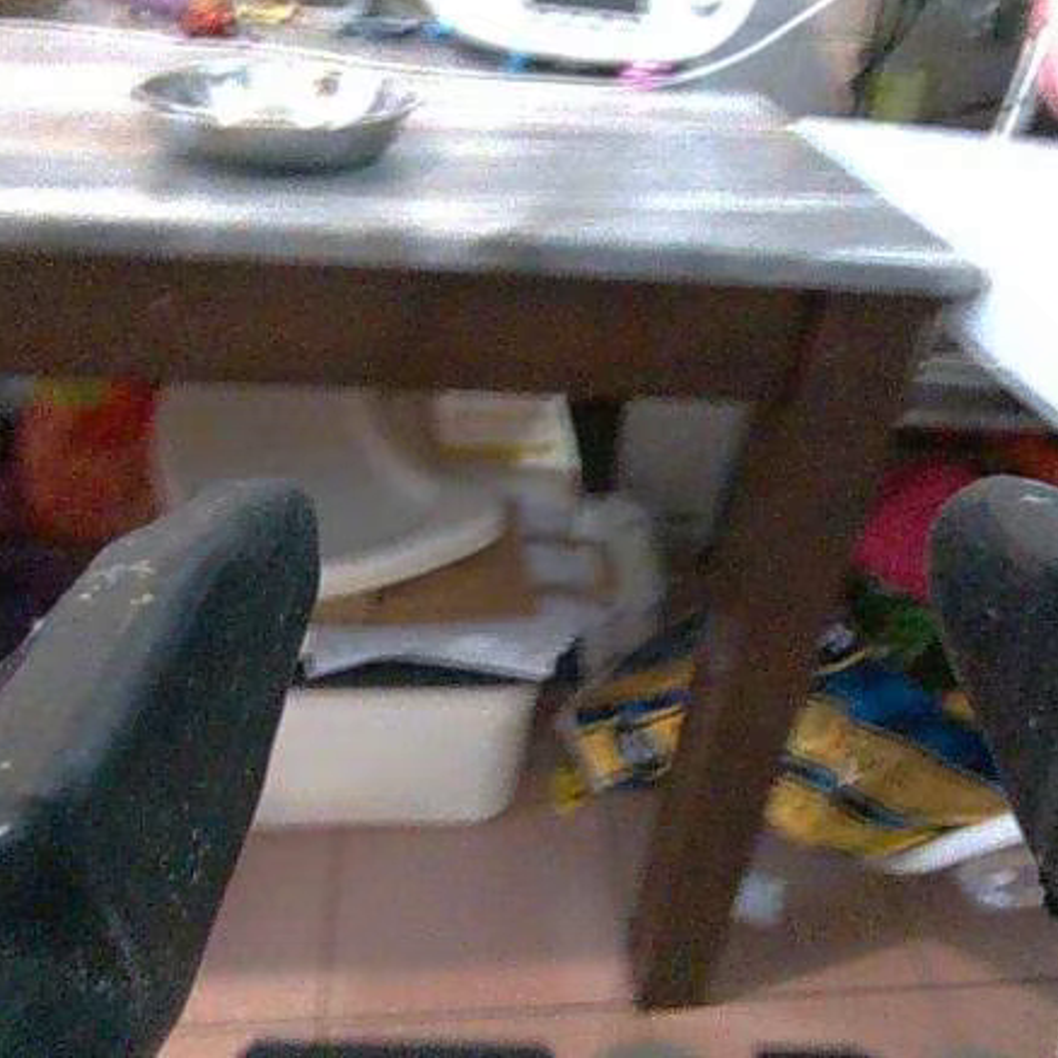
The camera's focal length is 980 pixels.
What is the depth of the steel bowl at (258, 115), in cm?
44.9
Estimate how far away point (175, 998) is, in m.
0.073
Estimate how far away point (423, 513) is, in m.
0.936
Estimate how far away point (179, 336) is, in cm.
45.0
